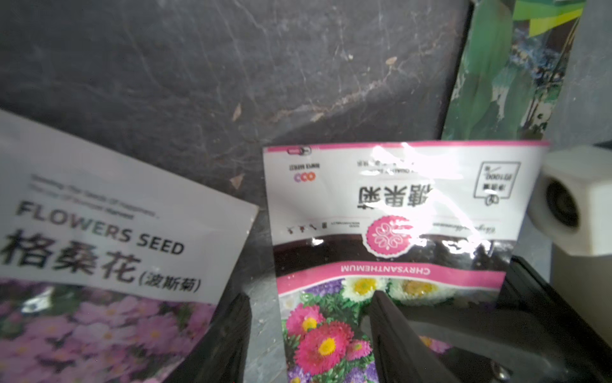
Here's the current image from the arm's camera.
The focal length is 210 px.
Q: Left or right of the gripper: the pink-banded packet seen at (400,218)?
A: right
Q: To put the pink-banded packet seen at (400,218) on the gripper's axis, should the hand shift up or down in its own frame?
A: up
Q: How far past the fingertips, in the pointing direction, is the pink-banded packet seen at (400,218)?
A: around 0.016 m
